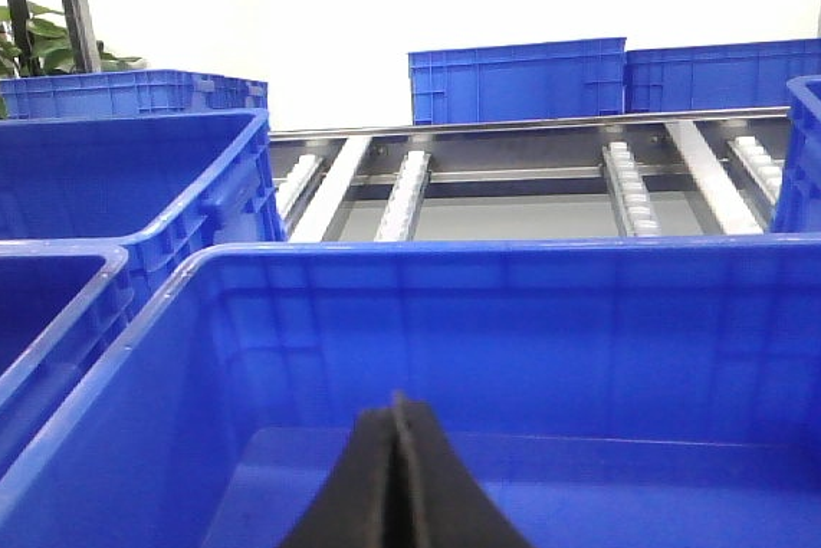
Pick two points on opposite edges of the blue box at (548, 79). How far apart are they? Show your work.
Physical size ≈ 41.8 cm
Edges: (413, 87), (623, 76)
Apparent size = sqrt((623 - 413)^2 + (87 - 76)^2) = 210 px
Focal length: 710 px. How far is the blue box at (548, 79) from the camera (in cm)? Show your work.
Depth = focal length * physical size / apparent size = 710 * 41.8 / 210 = 141.3 cm
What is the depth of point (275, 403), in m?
0.54
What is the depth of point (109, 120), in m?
0.81
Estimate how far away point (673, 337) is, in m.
0.46
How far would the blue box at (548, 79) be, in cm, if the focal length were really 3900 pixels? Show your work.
Depth = focal length * physical size / apparent size = 3900 * 41.8 / 210 = 776.3 cm
